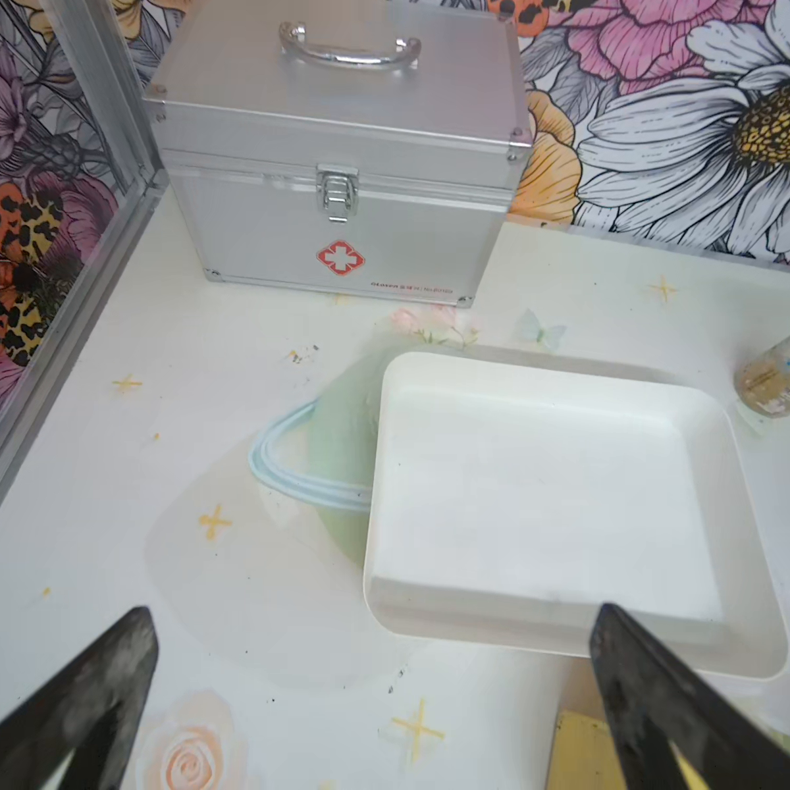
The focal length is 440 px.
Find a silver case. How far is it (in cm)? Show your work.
Pixel: (272, 127)
Edge pixels: (152, 124), (524, 163)
Apparent size = √((524 − 152)² + (163 − 124)²) = 374 px
Physical size ≈ 24.8 cm
Depth = focal length × physical size ÷ apparent size = 440 × 24.8 ÷ 374 = 29.2 cm
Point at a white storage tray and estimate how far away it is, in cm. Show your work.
Pixel: (561, 495)
Edge pixels: (374, 488), (758, 536)
Apparent size = √((758 − 374)² + (536 − 488)²) = 387 px
Physical size ≈ 27.6 cm
Depth = focal length × physical size ÷ apparent size = 440 × 27.6 ÷ 387 = 31.4 cm
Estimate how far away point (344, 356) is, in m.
0.39
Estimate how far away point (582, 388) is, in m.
0.36
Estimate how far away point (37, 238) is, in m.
0.40
